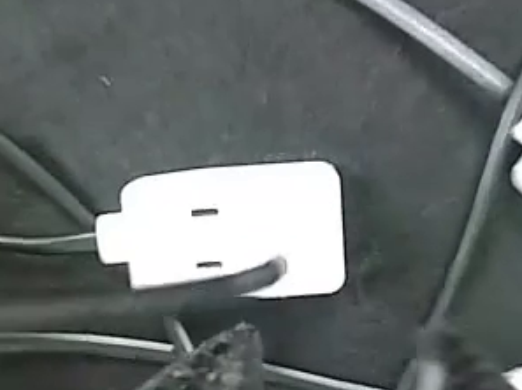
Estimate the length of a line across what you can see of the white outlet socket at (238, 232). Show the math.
Physical size ≈ 5.7 cm
Edges: (95, 242), (344, 226)
Apparent size = sqrt((344 - 95)^2 + (242 - 226)^2) = 250 px
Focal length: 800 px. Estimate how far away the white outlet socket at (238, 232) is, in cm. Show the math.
Distance from the camera = focal length * physical size / apparent size = 800 * 5.7 / 250 = 18.2 cm
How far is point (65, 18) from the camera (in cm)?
19.6
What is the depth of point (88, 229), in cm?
20.3
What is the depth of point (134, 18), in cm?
19.6
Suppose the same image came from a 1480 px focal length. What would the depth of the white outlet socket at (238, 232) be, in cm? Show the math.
Distance from the camera = focal length * physical size / apparent size = 1480 * 5.7 / 250 = 33.7 cm
